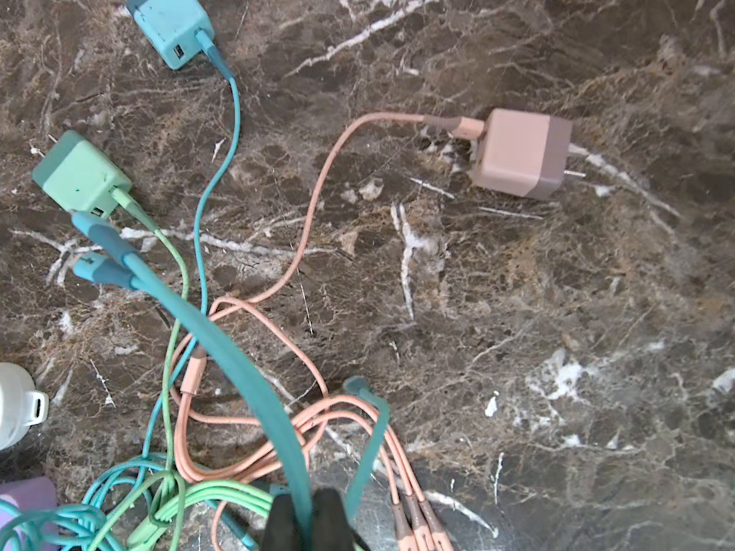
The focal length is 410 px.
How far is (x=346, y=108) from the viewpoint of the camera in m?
0.283

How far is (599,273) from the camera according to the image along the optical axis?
0.907ft

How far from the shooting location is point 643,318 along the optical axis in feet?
0.899

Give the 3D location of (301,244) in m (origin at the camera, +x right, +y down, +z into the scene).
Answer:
(-0.041, -0.018, 0.248)

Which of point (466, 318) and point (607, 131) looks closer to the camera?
point (466, 318)

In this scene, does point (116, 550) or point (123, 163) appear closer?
point (116, 550)

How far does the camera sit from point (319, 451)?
251mm

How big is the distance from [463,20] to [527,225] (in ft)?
0.461

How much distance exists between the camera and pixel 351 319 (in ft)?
0.866

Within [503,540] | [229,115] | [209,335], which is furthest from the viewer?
[229,115]

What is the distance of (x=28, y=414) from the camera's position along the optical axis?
23.5cm

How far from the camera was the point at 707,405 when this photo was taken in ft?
0.883

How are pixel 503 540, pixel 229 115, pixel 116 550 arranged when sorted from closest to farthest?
pixel 116 550 < pixel 503 540 < pixel 229 115

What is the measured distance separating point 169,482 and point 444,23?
0.332 meters

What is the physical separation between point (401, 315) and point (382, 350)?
24 millimetres

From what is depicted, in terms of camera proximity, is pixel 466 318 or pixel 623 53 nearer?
pixel 466 318

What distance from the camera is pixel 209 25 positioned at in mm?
271

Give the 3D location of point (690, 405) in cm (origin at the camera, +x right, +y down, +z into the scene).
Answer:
(18.5, 7.1, 26.9)

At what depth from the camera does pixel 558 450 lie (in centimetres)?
26.1

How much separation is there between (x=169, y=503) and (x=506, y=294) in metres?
0.234

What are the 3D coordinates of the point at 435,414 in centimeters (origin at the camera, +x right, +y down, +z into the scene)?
(3.9, 8.0, 25.9)

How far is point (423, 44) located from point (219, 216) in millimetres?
178

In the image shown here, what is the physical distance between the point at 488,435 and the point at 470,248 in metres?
0.107
